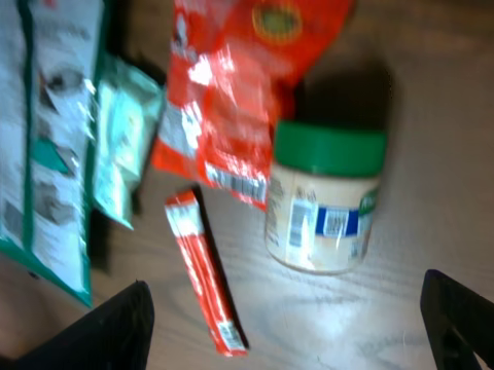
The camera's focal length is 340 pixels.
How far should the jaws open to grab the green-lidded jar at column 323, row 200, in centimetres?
6.1

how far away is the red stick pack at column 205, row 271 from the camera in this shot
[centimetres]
27.8

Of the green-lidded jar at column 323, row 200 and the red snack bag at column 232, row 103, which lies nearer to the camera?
green-lidded jar

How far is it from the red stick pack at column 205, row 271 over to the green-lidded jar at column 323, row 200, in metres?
0.147

